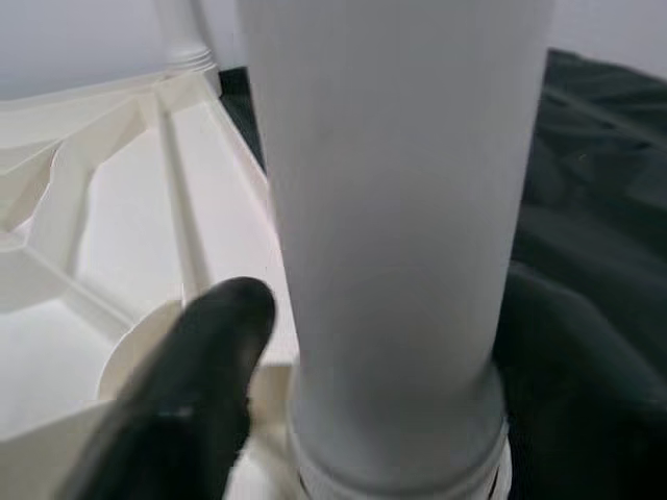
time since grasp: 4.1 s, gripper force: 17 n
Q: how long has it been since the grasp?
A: it's been 4.1 s since the grasp.
Q: Is the leg at (x=396, y=208) less than 40 mm away from where the picture was taken? Write 1 for yes and 0 for no.
A: 0
Q: Compare the spot at (x=317, y=273) with the spot at (x=268, y=301): which one is closer to the camera?
A: The spot at (x=317, y=273)
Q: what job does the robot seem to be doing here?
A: fitting a leg onto a plastic table
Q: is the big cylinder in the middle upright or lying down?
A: upright
Q: Could you tell me how far apart the leg at (x=396, y=208) and the spot at (x=561, y=338) really are?
A: 34 mm
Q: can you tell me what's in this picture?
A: a pale cylindrical piece stands between two dark gripper fingers, with a ribbed white plastic panel on the left and dark, shiny sheeting on the right.
